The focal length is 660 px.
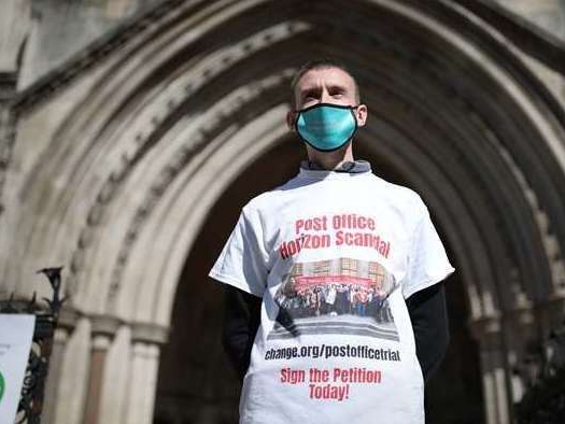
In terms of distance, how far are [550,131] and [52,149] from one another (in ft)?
17.3

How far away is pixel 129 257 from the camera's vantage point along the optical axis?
7.55 meters

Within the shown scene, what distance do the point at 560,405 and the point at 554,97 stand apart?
3.41 m

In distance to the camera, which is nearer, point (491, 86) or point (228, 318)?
point (228, 318)

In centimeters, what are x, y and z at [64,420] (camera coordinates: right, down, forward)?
(-211, 202, 654)

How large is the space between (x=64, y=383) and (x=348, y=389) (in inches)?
233

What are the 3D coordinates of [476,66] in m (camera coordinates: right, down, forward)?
(2.13, -1.60, 7.22)

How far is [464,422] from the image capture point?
32.2ft

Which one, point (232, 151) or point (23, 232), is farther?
point (232, 151)

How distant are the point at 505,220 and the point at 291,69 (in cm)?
321

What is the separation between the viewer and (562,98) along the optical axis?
6.86m

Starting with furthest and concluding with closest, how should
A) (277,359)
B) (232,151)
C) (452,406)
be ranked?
(452,406), (232,151), (277,359)

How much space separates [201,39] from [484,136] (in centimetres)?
344

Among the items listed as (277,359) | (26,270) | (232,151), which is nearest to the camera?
(277,359)

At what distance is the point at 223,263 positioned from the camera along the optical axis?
1.68m

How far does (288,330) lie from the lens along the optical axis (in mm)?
1474

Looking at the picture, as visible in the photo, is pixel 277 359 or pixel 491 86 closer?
pixel 277 359

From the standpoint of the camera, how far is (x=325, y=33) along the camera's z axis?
824 centimetres

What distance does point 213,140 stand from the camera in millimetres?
8232

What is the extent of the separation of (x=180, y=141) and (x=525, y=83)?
3.97 m

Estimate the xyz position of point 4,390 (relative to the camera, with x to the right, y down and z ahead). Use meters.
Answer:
(-1.67, 1.07, 4.08)

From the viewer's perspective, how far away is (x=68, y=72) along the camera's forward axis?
7.48 meters

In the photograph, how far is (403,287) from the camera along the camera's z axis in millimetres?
1590
